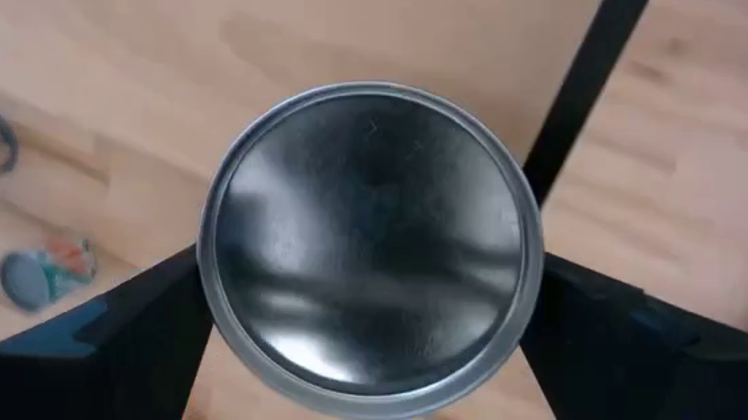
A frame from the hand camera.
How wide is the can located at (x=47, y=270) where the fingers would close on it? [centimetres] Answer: about 5.3 cm
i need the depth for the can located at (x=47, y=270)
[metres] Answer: about 0.406 m
